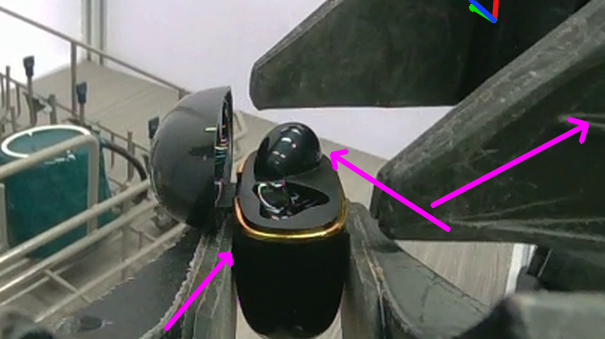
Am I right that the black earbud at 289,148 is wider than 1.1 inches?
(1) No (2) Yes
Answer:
(1)
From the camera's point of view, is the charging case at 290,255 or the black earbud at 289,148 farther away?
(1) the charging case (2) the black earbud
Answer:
(2)
